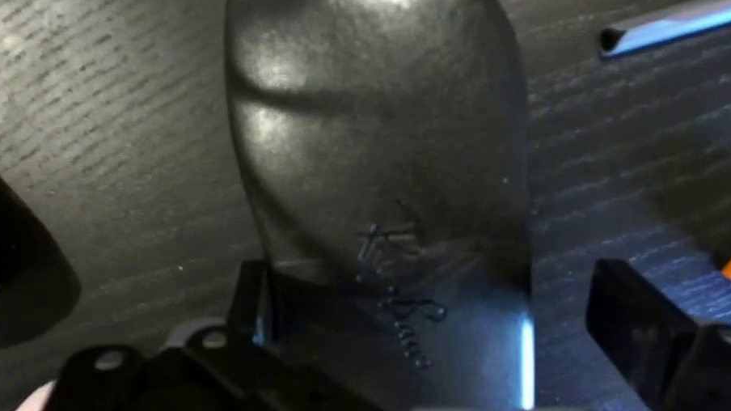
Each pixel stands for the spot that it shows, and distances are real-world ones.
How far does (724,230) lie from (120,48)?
195 mm

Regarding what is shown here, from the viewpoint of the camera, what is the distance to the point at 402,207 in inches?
6.30

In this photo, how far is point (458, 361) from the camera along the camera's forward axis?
0.17 metres

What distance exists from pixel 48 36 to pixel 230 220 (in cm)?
8.1

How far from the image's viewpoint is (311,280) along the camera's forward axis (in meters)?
0.17

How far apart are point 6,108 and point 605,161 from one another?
0.625 ft

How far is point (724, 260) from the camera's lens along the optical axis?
0.19m

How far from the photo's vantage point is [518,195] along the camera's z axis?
0.17 m

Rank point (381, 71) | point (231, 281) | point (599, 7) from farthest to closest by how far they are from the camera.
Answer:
point (231, 281) > point (599, 7) > point (381, 71)

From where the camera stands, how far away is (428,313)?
6.57 inches

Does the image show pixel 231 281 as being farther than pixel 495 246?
Yes

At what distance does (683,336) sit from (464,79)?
7.7cm

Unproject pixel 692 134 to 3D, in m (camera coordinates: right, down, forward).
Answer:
(0.096, -0.021, 0.184)

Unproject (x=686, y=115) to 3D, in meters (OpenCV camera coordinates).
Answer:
(0.094, -0.026, 0.183)

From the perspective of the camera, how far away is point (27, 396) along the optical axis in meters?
0.21

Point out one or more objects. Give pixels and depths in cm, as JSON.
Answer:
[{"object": "smooth case", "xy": [384, 135], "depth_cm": 15.5}]

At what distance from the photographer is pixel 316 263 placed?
16.4cm

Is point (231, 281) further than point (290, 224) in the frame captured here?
Yes
